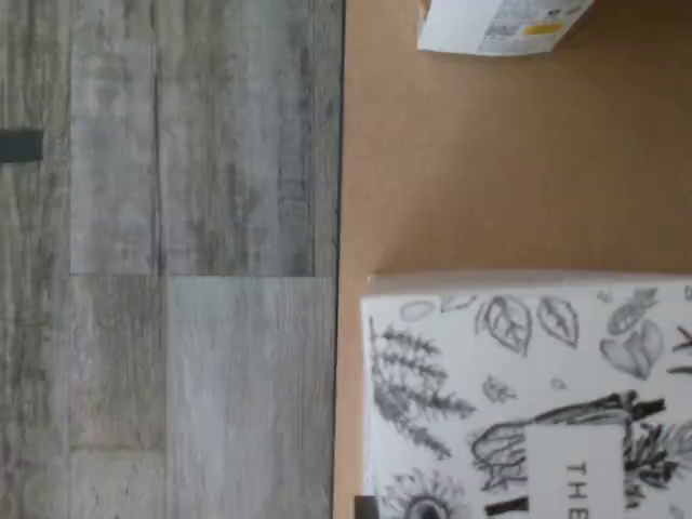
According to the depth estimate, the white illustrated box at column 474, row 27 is 0.25 m from the camera.
